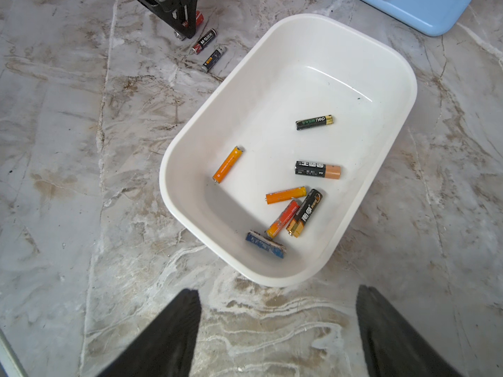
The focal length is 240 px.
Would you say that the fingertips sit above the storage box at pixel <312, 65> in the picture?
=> no
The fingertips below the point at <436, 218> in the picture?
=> yes
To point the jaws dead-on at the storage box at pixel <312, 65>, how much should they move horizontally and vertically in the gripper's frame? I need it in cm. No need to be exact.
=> right 4 and up 6
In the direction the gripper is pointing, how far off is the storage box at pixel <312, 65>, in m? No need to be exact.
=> 0.27
